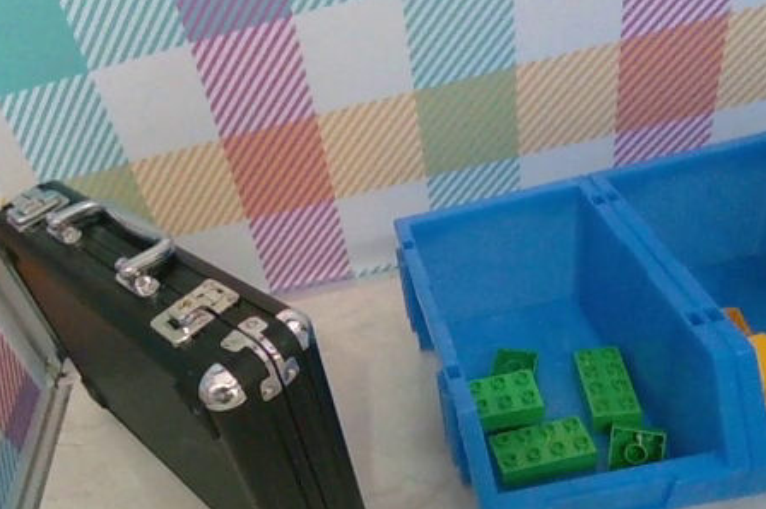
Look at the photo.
> With respect to the picture, does the blue container tray at (628,257) head down or up to reach the black case at (207,366)?
down
> Does sliding the black case at (207,366) across to the green lego at (606,383) bring it closer to the camera or take it farther from the camera?
farther
> The blue container tray at (628,257) is where the black case at (207,366) has to end up. Which way does it move, left or right?
right
> Say right or left: which way should the green lego at (606,383) move to be centred horizontally in this photo?
left
> Would you say the green lego at (606,383) is wider than 20mm?
yep
> For reaching the green lego at (606,383), does the blue container tray at (628,257) go up or down in the picture?
down
> does moving the black case at (207,366) to the blue container tray at (628,257) mean bringing it closer to the camera or farther from the camera?
farther
